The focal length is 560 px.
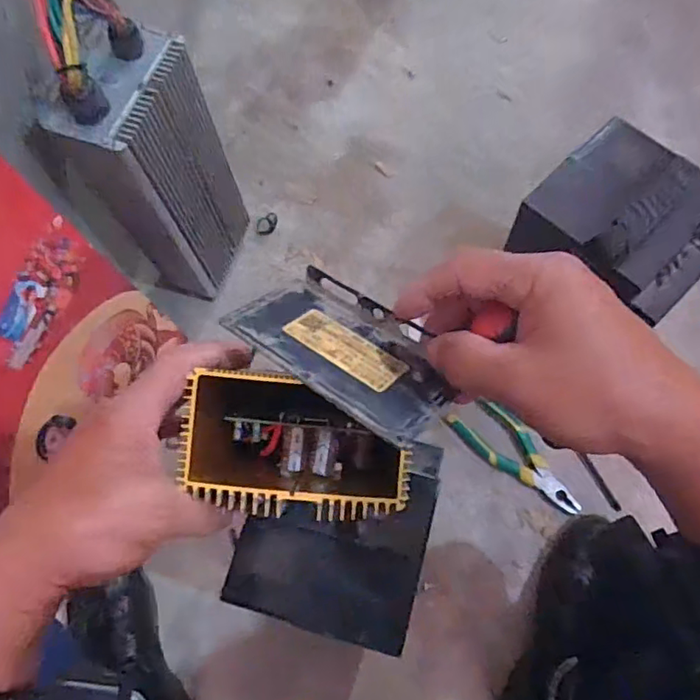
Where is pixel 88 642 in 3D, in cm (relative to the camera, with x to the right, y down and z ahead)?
(-28.7, 32.0, 61.9)

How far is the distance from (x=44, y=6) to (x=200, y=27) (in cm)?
46.3

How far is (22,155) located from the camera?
52.7cm

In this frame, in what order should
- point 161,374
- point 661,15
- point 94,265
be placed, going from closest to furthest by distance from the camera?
point 161,374 → point 94,265 → point 661,15

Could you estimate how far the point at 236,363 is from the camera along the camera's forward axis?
0.32 meters

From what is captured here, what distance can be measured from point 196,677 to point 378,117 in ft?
2.70

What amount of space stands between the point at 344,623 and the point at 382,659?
26.8cm

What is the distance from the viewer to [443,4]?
0.96 meters

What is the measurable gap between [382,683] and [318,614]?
286 mm

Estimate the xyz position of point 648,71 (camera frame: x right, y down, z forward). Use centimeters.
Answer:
(49.7, -46.3, 94.1)

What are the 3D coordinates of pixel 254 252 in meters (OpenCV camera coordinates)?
(-0.140, -0.143, 0.828)

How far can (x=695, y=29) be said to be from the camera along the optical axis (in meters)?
1.02

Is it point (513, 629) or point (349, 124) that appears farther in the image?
point (349, 124)

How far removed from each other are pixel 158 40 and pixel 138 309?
27.9 cm

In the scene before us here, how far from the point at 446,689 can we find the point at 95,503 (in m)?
0.57

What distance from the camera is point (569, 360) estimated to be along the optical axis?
0.774 ft

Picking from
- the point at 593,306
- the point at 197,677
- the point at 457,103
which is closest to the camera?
the point at 593,306

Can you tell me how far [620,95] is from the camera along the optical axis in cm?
91.1

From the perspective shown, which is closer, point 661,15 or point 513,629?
point 513,629

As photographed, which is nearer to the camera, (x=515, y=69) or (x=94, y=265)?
(x=94, y=265)

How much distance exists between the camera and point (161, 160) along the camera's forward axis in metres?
0.56

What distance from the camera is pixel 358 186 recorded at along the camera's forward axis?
2.811ft

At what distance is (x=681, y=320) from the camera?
79.6 centimetres
